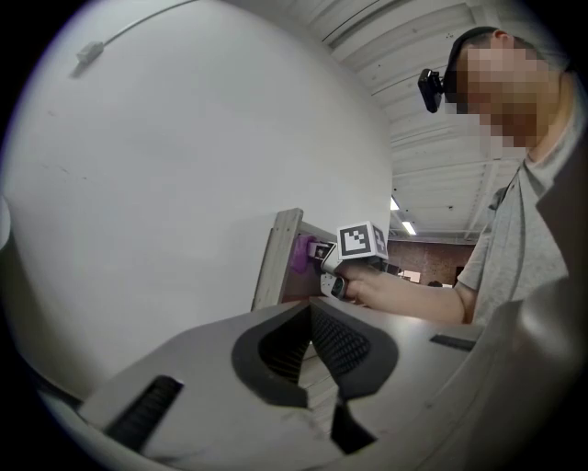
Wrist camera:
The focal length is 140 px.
Given the spot at pixel (288, 204) and the spot at pixel (241, 182), return the one farther from the camera. Answer in a sentence.
Answer:
Ranking the spot at pixel (288, 204) and the spot at pixel (241, 182) by depth, the farther comes out as the spot at pixel (288, 204).
What's the spatial distance between the spot at pixel (288, 204) and the spot at pixel (402, 241)? Answer in a sentence.
Answer:
The Euclidean distance from the spot at pixel (288, 204) to the spot at pixel (402, 241) measures 684.5 cm.
Depth of the spot at pixel (407, 235) from the viewer? Answer in a sentence.
Answer:
Along the camera's viewing axis, the spot at pixel (407, 235) is 509.9 cm out.
